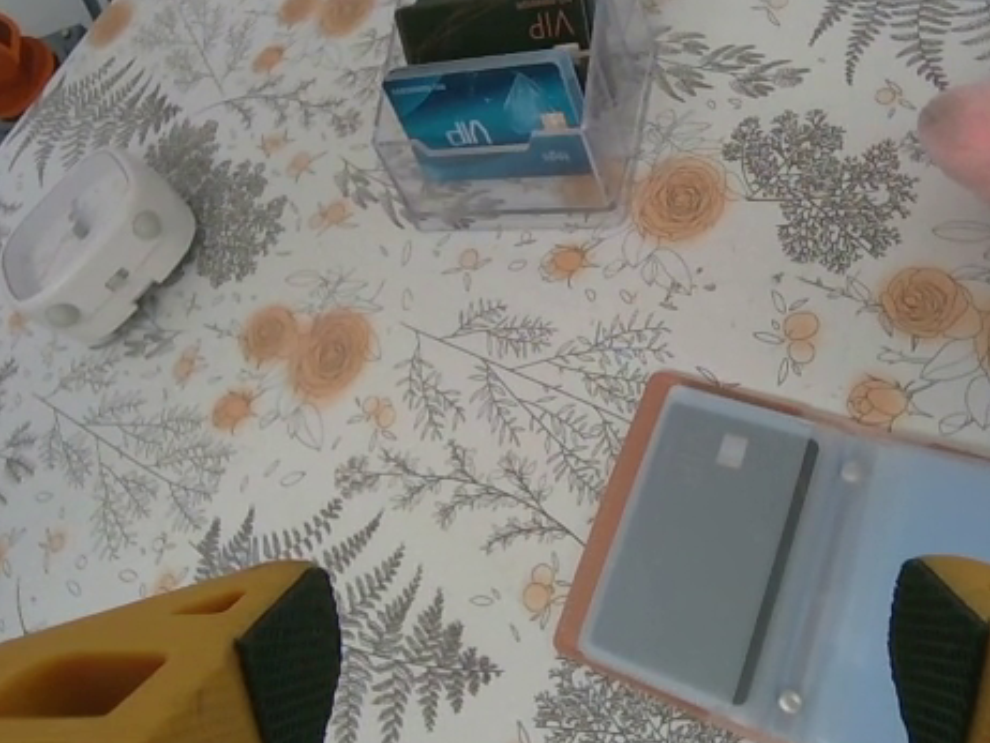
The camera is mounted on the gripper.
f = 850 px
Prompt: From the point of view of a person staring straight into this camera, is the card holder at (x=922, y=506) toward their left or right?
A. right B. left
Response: B

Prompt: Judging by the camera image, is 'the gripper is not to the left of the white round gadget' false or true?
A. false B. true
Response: B

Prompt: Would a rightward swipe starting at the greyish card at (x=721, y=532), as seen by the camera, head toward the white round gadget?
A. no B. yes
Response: A

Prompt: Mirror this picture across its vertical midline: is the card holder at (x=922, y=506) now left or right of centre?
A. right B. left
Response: B

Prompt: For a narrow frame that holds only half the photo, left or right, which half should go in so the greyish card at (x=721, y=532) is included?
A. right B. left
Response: A

